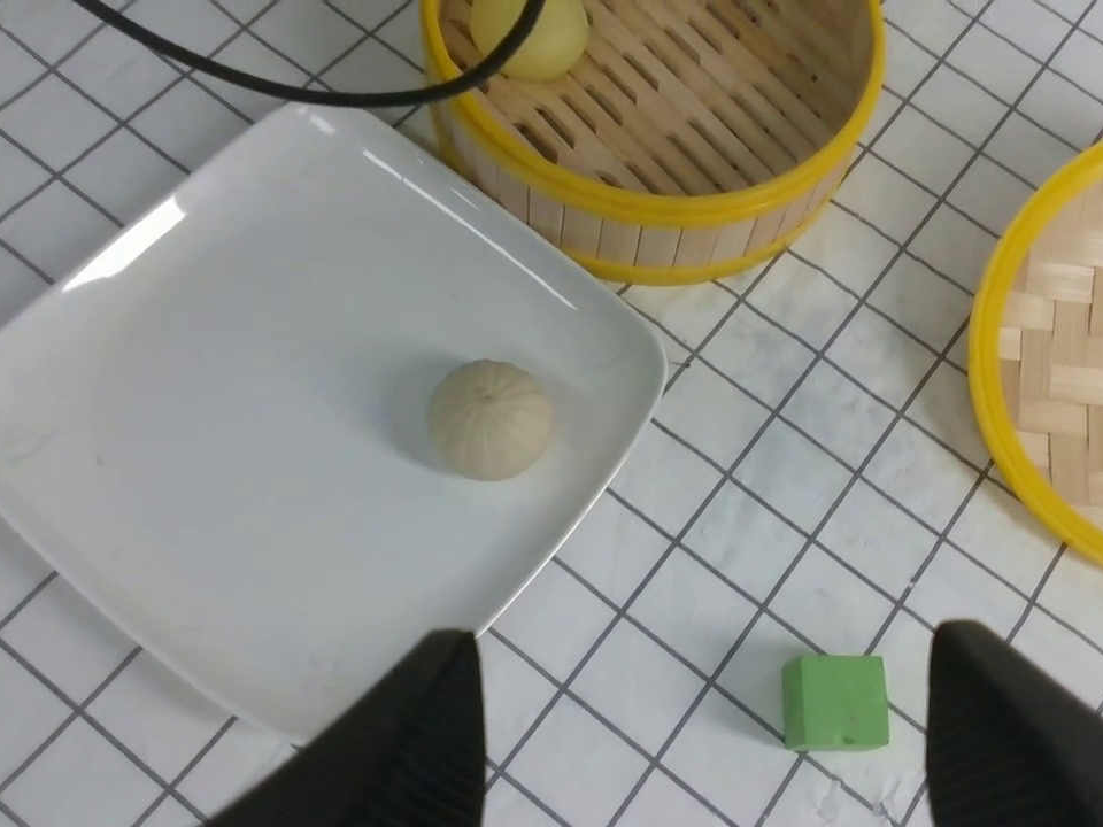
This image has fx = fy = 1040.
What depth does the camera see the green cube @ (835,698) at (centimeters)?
~41.0 centimeters
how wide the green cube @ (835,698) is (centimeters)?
~4.1 centimeters
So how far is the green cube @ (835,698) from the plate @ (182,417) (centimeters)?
~30.2 centimeters
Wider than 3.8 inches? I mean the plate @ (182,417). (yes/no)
yes
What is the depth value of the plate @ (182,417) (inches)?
~17.9 inches
